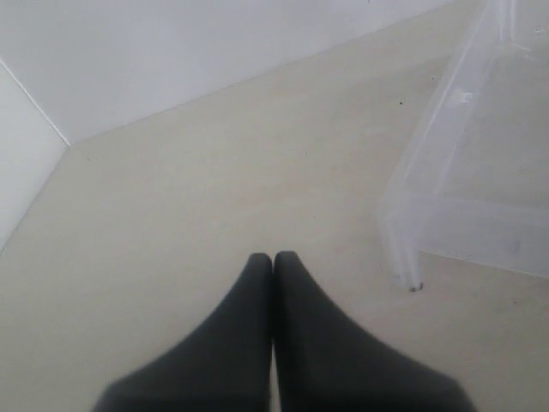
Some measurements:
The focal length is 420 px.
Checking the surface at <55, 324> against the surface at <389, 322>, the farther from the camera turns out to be the surface at <55, 324>.
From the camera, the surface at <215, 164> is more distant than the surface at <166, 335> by 15.8 centimetres.
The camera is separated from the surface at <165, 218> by 44.3 centimetres.
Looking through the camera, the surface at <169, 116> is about 63.2 centimetres away.
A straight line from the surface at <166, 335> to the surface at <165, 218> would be 14.5 centimetres long.
